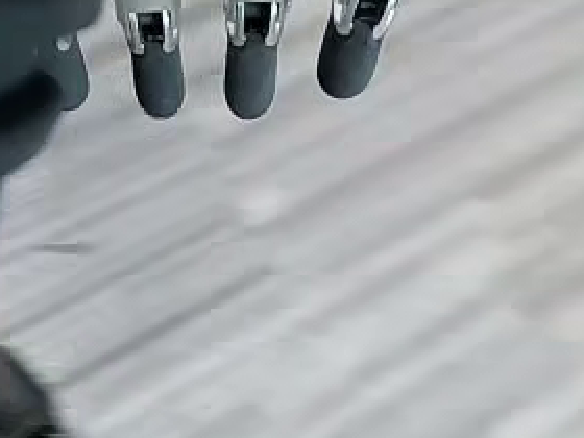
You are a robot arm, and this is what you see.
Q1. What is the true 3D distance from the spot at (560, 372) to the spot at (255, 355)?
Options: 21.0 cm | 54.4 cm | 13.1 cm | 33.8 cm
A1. 33.8 cm

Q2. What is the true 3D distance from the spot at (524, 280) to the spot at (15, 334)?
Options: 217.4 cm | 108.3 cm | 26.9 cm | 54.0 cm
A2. 54.0 cm

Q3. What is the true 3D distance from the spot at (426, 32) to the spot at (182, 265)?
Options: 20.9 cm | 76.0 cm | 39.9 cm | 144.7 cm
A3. 39.9 cm

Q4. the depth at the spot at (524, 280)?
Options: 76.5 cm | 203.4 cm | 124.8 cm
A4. 76.5 cm

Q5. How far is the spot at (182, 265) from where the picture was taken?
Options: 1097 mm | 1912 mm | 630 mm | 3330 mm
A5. 630 mm

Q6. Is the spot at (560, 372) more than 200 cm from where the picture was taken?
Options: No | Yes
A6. No

